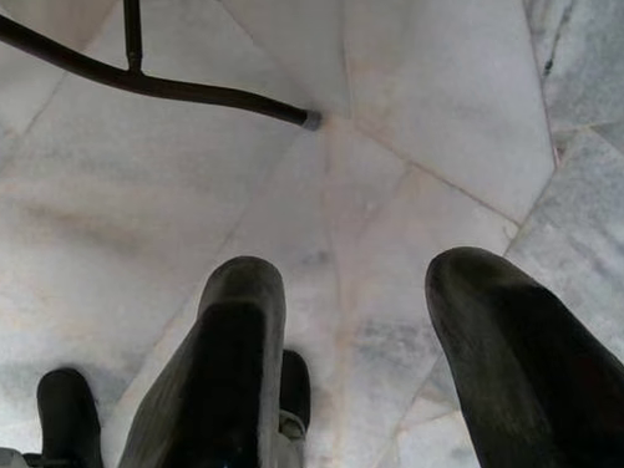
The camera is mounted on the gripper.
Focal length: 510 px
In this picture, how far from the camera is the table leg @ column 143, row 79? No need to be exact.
approx. 21 inches
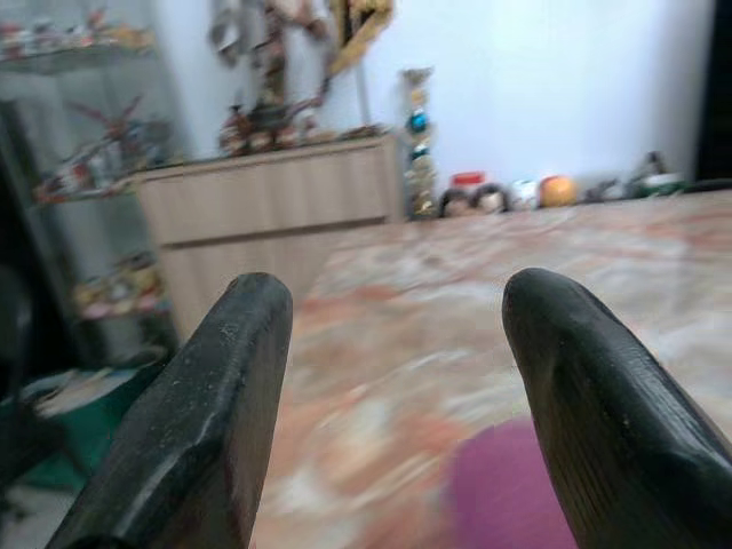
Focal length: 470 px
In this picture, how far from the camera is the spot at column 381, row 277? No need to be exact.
approx. 25 inches
